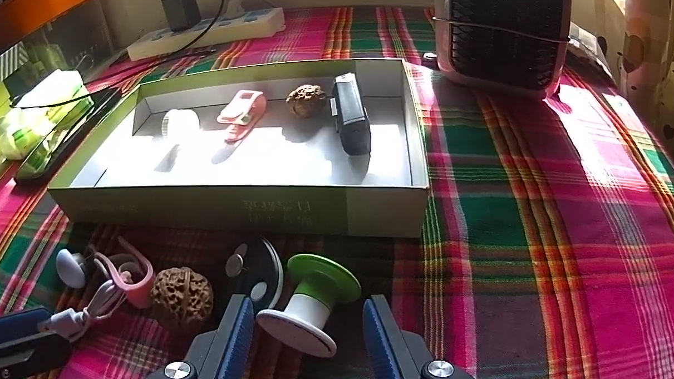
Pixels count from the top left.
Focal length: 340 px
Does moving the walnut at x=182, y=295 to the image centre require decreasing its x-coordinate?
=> no
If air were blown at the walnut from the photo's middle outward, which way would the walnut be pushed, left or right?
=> left
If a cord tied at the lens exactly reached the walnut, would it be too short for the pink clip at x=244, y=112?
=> yes
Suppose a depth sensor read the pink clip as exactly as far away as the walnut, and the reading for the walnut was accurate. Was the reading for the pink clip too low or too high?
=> too low
